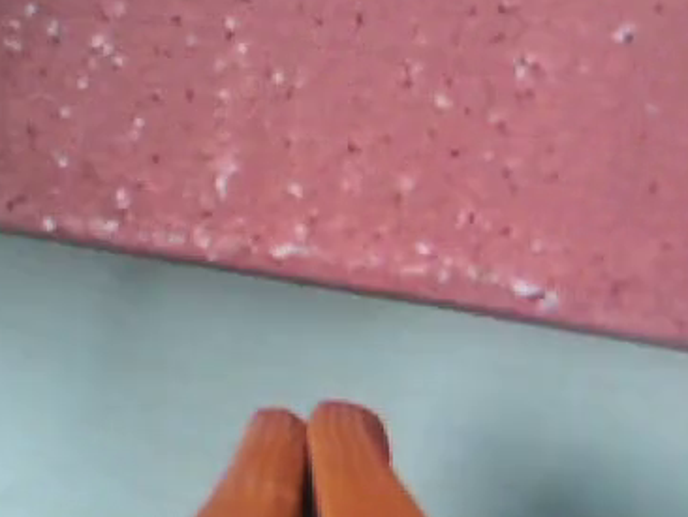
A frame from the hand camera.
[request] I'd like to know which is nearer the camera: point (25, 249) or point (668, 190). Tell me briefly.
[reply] That would be point (668, 190).
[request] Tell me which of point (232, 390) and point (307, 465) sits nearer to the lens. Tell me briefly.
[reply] Point (307, 465), I think.
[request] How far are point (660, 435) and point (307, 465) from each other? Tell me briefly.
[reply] 0.081 m or so.
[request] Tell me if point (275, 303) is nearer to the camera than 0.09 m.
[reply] No.
